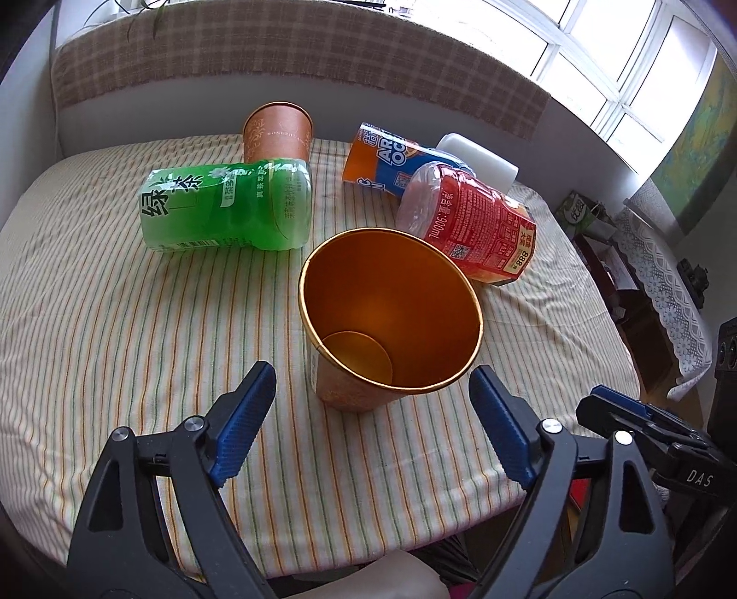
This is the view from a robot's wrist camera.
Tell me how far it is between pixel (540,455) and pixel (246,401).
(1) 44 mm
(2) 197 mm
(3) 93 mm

3

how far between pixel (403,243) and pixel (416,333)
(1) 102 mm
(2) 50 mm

2

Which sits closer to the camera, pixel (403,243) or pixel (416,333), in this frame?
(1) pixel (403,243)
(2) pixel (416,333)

1

